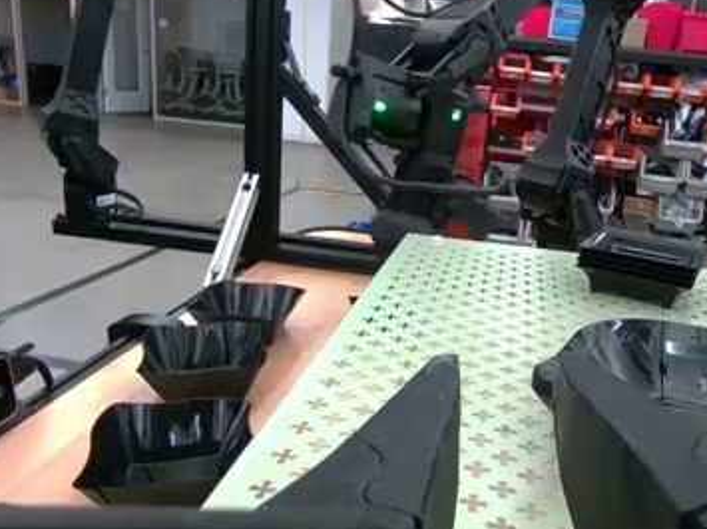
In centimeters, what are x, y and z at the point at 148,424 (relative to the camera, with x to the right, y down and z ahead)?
(-12.3, 9.8, 41.2)

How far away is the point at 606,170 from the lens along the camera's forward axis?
2278 millimetres

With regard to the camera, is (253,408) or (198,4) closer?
(253,408)

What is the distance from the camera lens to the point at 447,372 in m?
0.095

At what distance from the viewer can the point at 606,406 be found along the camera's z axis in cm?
7.8

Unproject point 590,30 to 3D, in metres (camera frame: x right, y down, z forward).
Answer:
(0.264, -0.261, 0.685)

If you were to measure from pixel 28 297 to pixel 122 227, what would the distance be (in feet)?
7.029

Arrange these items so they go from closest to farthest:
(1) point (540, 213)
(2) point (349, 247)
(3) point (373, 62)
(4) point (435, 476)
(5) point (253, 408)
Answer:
(4) point (435, 476)
(5) point (253, 408)
(3) point (373, 62)
(1) point (540, 213)
(2) point (349, 247)

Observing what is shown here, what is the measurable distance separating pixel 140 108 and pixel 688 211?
4.258 metres

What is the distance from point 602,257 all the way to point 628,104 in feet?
6.901

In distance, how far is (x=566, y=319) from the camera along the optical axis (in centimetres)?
31.9

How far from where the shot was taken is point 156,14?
4.982 meters

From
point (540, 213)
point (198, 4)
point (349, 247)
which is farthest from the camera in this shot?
point (198, 4)

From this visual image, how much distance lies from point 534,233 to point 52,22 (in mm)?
4940

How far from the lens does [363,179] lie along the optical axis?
2.573ft

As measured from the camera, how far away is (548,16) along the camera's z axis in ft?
7.421

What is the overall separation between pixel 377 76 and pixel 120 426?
0.349 meters

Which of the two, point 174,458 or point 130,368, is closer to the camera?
point 174,458

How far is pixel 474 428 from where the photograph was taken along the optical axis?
207mm

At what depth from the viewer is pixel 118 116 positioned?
211.13 inches

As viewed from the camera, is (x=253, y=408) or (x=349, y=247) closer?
(x=253, y=408)

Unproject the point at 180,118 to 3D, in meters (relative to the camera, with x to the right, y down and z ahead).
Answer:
(-1.306, -1.125, 5.160)

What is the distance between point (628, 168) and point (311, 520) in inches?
96.00
